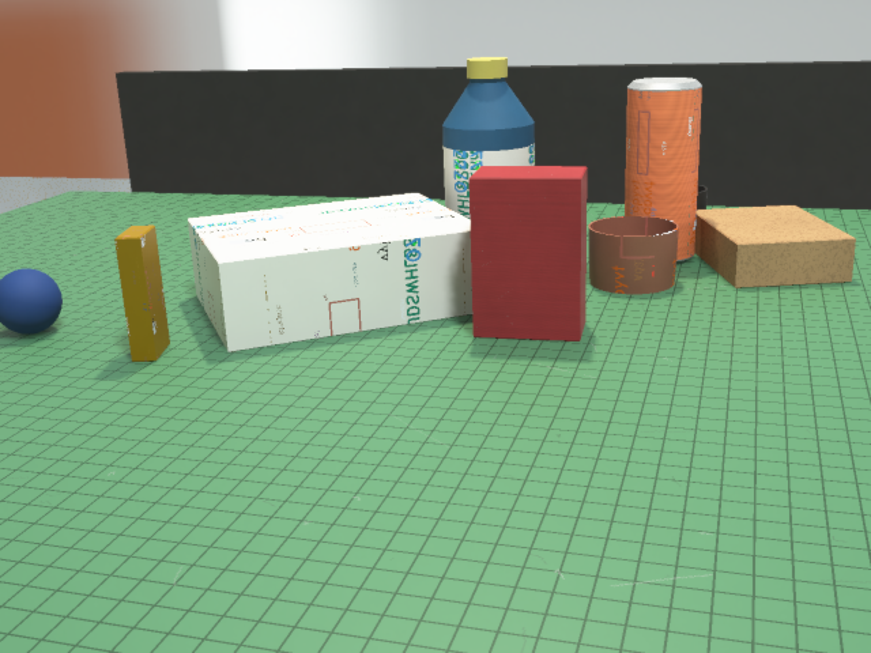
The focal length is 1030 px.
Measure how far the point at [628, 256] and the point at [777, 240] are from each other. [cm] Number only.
10.5

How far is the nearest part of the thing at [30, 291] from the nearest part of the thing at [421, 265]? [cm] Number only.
9.0

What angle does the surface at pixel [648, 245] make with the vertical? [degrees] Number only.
1

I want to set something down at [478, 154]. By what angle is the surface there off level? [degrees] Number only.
89

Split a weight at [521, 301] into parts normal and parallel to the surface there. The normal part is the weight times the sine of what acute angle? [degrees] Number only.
0

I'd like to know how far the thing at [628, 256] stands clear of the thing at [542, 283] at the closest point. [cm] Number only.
6.5

